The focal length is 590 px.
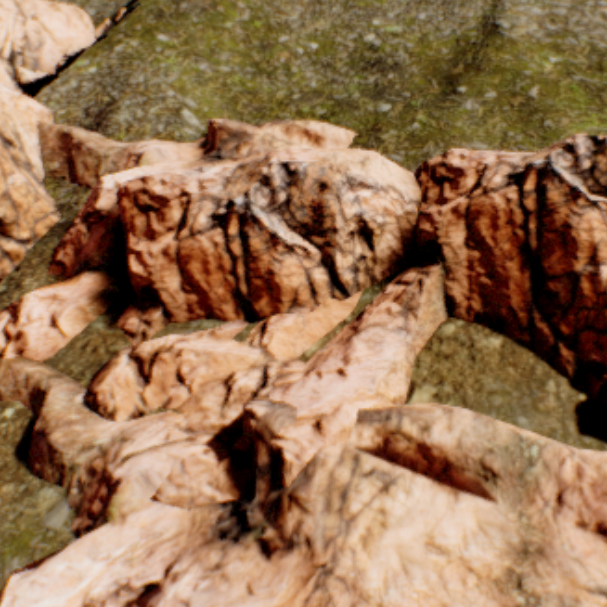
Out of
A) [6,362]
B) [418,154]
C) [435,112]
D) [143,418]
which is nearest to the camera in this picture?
[143,418]

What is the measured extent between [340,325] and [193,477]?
10296 millimetres

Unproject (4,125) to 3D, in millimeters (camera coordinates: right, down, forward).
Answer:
(-19892, -12253, 41578)

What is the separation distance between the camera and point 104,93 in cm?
5201

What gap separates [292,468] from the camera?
2262 cm

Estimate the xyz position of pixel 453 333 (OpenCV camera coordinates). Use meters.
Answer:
(7.42, 1.36, 28.71)

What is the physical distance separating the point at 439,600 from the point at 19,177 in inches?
1439

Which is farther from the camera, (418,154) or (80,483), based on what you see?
(418,154)

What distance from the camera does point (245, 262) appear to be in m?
32.4

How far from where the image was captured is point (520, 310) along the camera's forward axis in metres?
27.2

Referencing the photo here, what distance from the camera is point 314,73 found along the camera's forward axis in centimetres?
5425

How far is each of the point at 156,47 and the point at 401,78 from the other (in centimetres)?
2344

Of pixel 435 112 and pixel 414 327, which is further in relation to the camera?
pixel 435 112

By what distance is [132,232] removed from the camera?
35.6m

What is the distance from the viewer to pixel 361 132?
4560 cm

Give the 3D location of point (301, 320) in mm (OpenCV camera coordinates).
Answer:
(45, 714, 31524)

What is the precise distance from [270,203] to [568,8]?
134ft

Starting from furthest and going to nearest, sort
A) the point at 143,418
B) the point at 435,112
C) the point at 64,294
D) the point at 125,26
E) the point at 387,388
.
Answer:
the point at 125,26 → the point at 435,112 → the point at 64,294 → the point at 143,418 → the point at 387,388

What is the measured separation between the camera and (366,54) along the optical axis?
5411cm

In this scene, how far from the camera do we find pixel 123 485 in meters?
25.2

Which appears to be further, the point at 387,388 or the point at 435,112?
the point at 435,112

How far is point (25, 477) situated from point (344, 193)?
1971 centimetres

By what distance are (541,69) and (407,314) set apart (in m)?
29.7
